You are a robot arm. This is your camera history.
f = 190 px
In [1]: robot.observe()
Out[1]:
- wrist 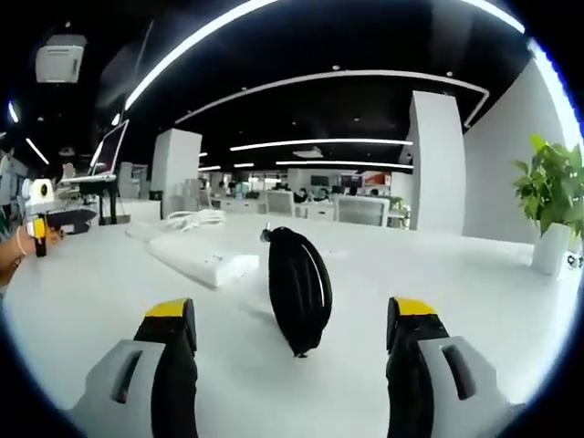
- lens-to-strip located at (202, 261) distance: 0.24 m
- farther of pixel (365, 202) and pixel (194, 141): Pixel (194, 141)
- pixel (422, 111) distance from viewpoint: 1.94 m
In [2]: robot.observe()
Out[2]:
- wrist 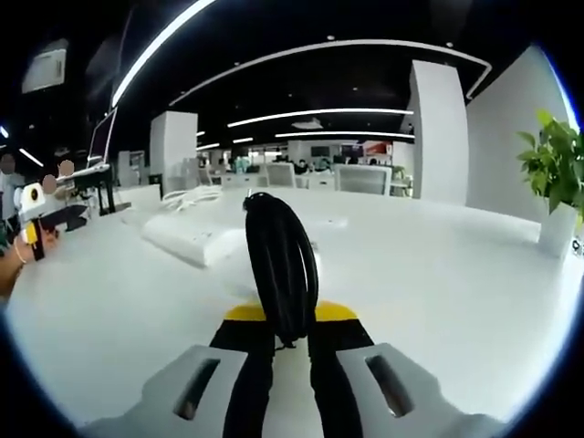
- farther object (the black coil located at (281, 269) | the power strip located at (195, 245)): The power strip
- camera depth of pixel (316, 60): 2.35 m
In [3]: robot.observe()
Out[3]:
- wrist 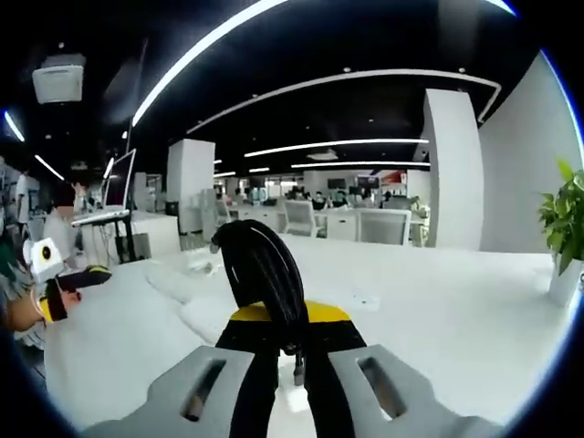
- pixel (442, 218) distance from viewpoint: 1.88 m
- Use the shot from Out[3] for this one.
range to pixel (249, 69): 2.09 m
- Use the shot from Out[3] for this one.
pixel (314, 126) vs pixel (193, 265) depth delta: 3.45 m
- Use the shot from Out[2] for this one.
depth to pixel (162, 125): 3.55 m
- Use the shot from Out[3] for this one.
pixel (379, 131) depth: 3.74 m
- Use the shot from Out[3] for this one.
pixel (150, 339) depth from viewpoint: 0.21 m
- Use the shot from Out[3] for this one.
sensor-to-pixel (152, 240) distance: 1.69 m
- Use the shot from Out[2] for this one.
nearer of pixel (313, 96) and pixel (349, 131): Pixel (313, 96)
